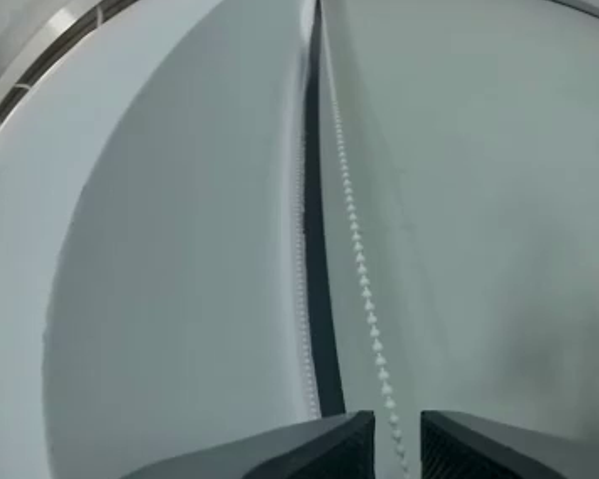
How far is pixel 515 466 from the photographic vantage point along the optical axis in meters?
0.029

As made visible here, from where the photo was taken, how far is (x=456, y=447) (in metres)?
0.050

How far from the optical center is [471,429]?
53mm

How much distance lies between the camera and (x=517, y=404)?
129 millimetres
